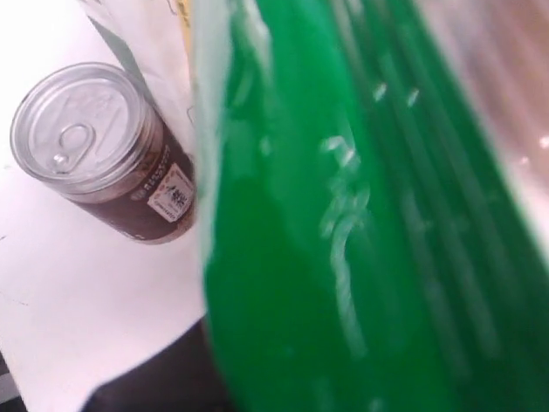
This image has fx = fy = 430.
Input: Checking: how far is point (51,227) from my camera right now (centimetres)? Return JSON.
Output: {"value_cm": 34.7}
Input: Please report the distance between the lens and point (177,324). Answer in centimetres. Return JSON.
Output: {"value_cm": 31.0}
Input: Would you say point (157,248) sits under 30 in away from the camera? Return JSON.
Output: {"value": true}
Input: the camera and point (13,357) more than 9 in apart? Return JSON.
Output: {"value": true}
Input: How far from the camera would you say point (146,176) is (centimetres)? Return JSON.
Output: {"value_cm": 24.9}
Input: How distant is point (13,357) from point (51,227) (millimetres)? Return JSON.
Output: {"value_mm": 97}
